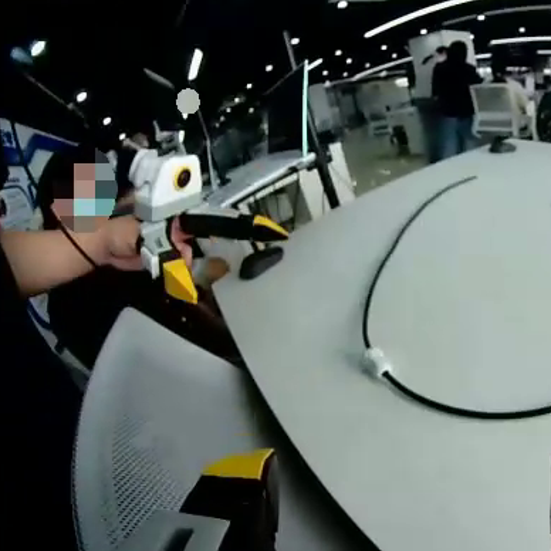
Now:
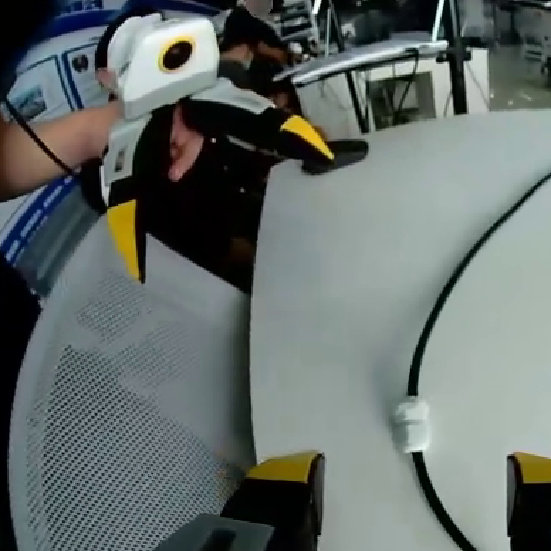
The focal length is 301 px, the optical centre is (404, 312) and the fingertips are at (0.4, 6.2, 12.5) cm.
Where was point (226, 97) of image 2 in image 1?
[210, 210]
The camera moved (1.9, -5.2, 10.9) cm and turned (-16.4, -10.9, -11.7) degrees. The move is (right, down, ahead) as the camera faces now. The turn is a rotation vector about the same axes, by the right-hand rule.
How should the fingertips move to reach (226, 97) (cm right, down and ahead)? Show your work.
Match in image 1: (210, 210)
Lens distortion: too large to triangulate
Estimated depth ≈ 15.4 cm
Right of the camera ≈ -13.6 cm
Down from the camera ≈ -16.4 cm
From the fingertips = (right, down, depth) − fingertips = (-13.6, -16.4, 15.4) − (0.4, 6.2, 12.5) = (-14.0, -22.6, 2.9) cm
Between the fingers? no
